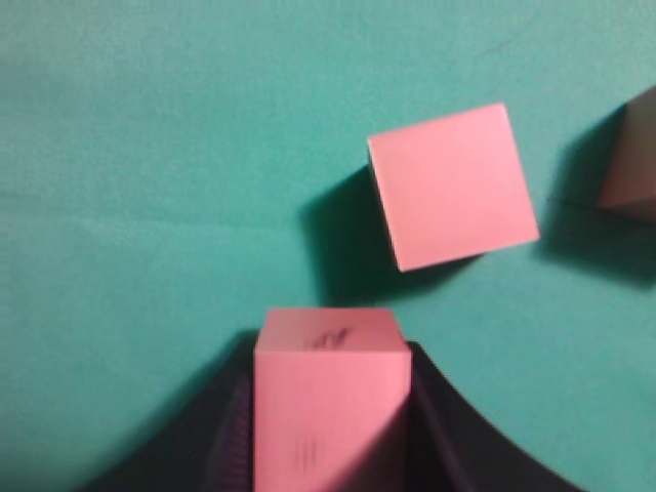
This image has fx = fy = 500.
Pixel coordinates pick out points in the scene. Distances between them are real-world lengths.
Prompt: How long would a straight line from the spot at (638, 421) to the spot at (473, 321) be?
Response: Close to 4.9 cm.

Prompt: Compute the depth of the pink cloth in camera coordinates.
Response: No pink cloth in view, so I can't say.

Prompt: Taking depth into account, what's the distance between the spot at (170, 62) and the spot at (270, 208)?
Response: Approximately 5.4 cm.

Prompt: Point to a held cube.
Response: (327, 395)

